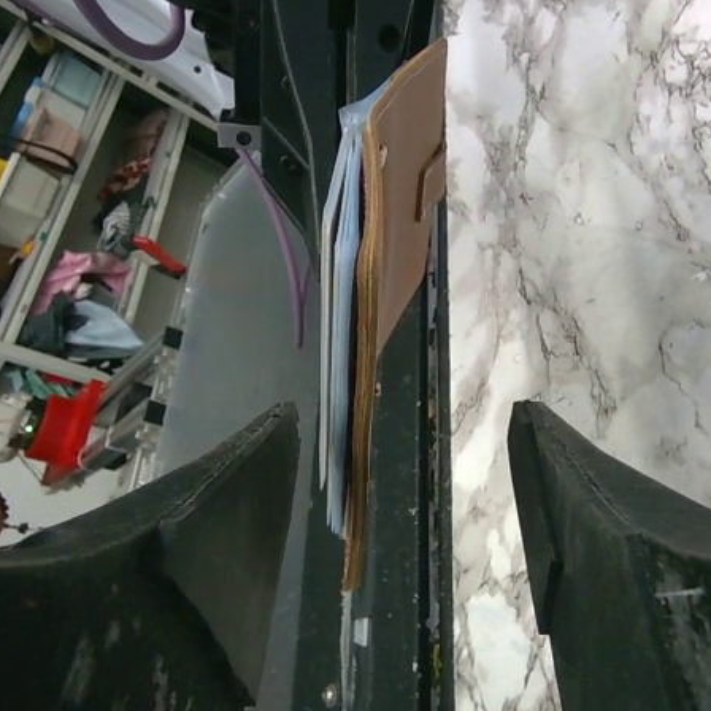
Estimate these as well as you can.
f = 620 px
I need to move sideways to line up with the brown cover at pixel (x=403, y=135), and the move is 2 millimetres left.
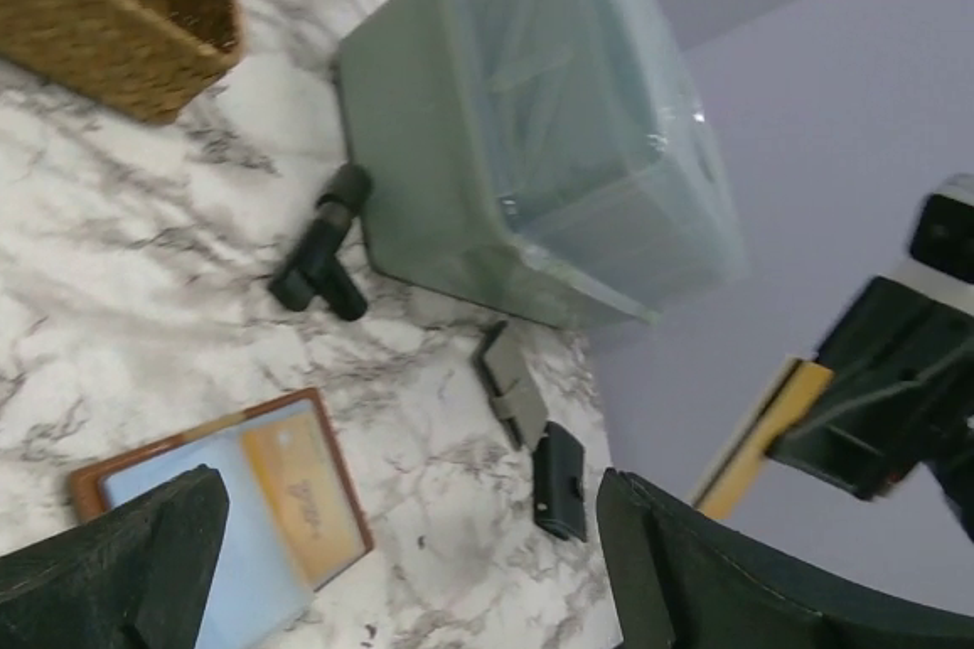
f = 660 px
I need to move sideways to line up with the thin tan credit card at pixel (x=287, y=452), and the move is 75 millimetres left.
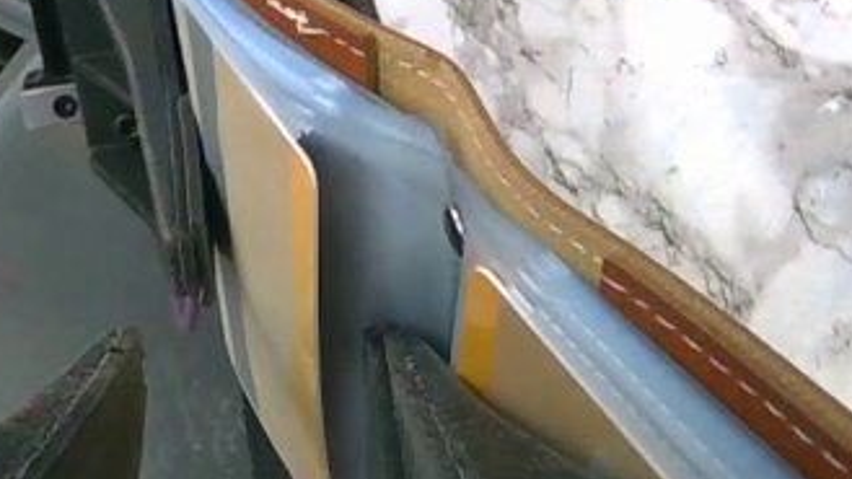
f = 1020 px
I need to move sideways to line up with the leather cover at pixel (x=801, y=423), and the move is 55 millimetres right.
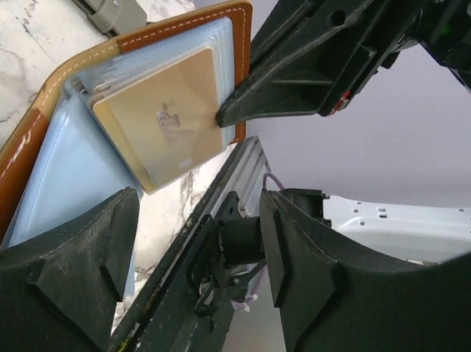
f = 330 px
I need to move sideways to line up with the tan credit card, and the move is 18 millimetres left.
